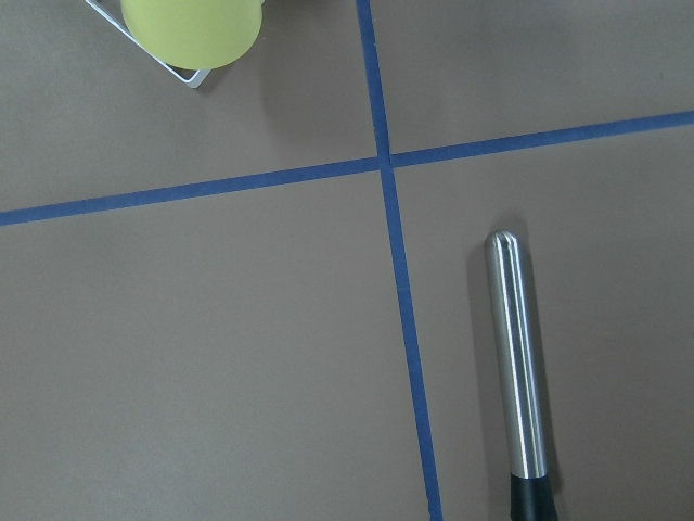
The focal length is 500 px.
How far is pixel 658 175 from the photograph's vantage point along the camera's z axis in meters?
0.36

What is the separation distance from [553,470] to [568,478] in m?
0.01

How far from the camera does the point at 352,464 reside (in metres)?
0.38

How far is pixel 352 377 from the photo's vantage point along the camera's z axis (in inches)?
14.78

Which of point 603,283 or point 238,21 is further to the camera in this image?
point 603,283

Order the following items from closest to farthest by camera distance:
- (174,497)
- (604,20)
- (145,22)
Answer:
(145,22) < (604,20) < (174,497)

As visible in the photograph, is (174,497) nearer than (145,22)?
No

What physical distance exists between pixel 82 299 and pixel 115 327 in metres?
0.03

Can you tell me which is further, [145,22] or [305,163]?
[305,163]

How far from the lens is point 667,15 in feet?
1.18

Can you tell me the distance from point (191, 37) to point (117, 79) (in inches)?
4.85

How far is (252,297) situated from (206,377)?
0.07 metres

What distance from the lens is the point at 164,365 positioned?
0.38m

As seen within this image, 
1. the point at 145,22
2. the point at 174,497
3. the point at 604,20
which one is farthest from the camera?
the point at 174,497

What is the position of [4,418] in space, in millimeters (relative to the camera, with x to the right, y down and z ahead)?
(-259, 117, 379)

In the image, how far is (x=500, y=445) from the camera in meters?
0.38

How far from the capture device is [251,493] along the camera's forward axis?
0.38m

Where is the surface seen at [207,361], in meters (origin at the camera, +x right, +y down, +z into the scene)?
(-0.104, 0.073, 0.376)

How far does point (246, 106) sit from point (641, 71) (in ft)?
0.94

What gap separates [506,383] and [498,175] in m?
0.15

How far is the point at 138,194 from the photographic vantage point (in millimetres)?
369

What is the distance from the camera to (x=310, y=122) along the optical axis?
36.5cm

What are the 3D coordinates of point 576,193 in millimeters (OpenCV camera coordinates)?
(166, -51, 366)
